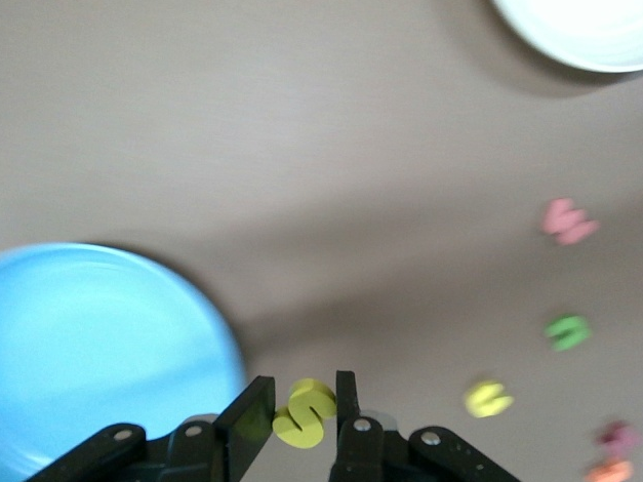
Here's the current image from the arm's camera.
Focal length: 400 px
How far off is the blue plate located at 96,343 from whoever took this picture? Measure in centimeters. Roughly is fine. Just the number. 27
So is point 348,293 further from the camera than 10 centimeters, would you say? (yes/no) yes
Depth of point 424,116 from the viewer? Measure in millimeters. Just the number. 267
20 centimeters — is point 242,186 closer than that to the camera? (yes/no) no
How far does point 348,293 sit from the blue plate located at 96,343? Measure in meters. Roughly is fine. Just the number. 0.18
